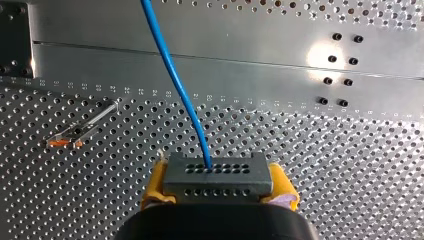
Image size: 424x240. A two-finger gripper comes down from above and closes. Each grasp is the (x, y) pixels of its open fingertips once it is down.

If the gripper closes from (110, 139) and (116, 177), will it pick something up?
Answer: No

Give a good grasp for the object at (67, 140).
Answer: [[42, 134], [108, 132]]

